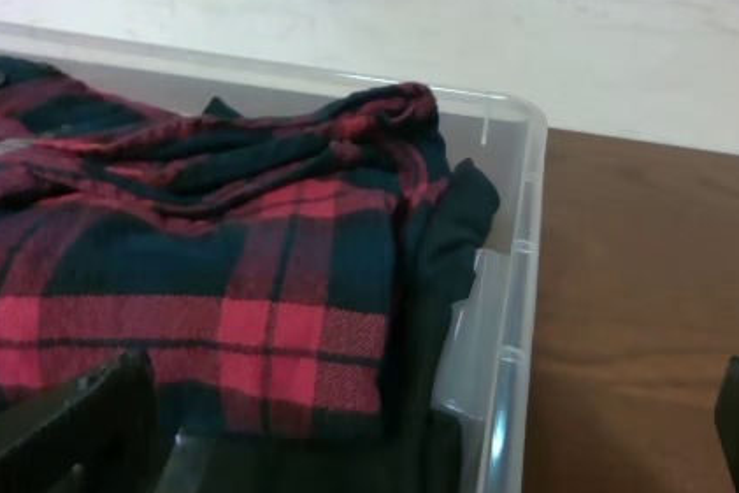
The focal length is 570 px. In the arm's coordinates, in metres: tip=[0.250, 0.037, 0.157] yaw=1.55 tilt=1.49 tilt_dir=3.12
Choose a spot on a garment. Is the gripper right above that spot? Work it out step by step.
Garment: at (197, 255)
Going straight down, the gripper lands: below the image
Gap right in the image ≈ -0.072 m
Gap up in the image ≈ 0.076 m
Image right, in the arm's axes = (cos(yaw), sin(yaw)) = (cos(1.55), sin(1.55)) = (0.021, 1.000)
Image up, in the arm's axes = (-sin(yaw), cos(yaw)) = (-1.000, 0.021)
Move = gap right * image right + gap up * image up = -0.072 * (0.021, 1.000) + 0.076 * (-1.000, 0.021) = (-0.078, -0.070) m
Target = tip + move = (0.250, 0.037) + (-0.078, -0.070) = (0.172, -0.033) m
Distance to move = sqrt((-0.078)^2 + (-0.070)^2) = 0.105 m
Lined up (within 0.02 m)? 0.105 >= 0.02, so no
